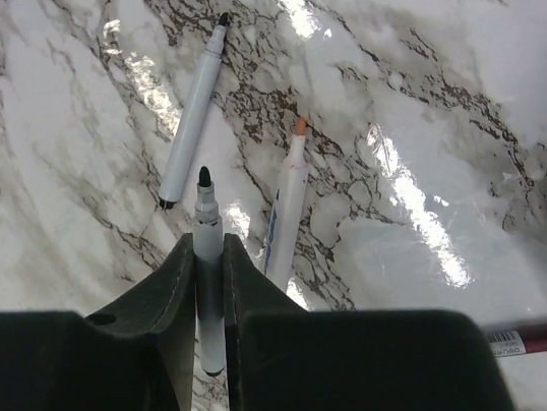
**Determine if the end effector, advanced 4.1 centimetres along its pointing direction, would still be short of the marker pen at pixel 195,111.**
yes

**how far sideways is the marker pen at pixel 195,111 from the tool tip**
left: 0.8 centimetres

